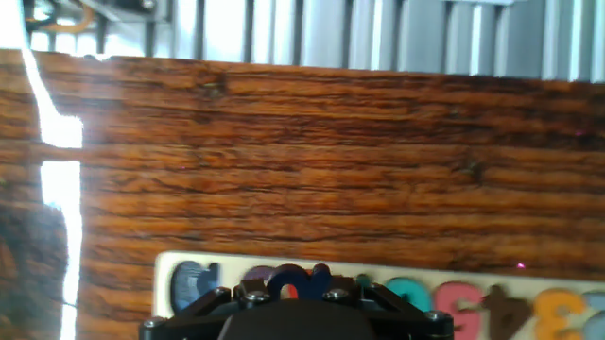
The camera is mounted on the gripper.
[request] Camera distance of point (76, 316) (centimetres)? Leave out the unit.
[reply] 34.6
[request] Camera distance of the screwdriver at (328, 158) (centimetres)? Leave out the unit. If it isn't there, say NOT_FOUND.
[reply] NOT_FOUND
[request] Compute the norm of the vector from point (168, 274) to point (164, 219). [centimetres] Leave out the unit.
[reply] 4.4
[request] Can the camera see the board right now?
[reply] yes
